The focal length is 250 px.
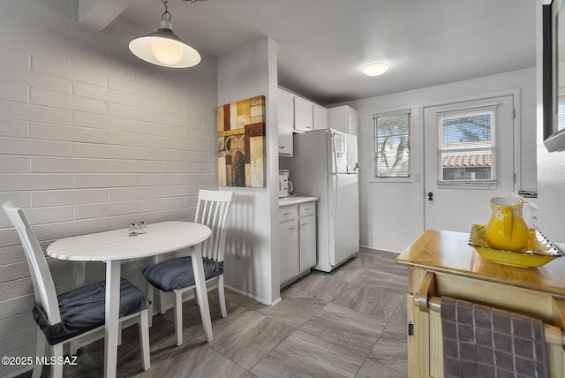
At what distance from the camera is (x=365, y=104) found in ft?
13.7

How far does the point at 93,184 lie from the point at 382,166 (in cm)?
373

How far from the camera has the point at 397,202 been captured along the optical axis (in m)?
3.93

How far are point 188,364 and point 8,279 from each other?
4.03ft

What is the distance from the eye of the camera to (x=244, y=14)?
2016mm

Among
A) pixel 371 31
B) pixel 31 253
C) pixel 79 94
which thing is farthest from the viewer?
pixel 371 31

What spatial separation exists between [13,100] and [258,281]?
7.35 feet

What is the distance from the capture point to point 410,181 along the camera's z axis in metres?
3.79

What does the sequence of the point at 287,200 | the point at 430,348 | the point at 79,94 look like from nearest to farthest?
the point at 430,348 < the point at 79,94 < the point at 287,200

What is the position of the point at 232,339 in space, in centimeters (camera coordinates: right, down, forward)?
(-38, 113, 191)

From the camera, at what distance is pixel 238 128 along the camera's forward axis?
8.41 ft

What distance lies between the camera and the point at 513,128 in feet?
10.2

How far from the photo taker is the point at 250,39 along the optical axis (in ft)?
7.88

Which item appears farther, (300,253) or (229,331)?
(300,253)

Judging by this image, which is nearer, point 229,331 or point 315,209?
point 229,331

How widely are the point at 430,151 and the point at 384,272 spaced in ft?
6.05

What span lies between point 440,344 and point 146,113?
8.22 feet

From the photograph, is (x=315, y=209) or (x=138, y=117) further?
(x=315, y=209)

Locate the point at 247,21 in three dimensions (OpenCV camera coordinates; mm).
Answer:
(-290, -1392, 2109)

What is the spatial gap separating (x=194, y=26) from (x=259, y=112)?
0.88 m

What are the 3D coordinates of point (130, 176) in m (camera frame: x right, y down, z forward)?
(-1.27, -0.11, 2.11)

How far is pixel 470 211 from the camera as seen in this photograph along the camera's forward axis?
3391mm

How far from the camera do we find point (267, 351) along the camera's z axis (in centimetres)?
179
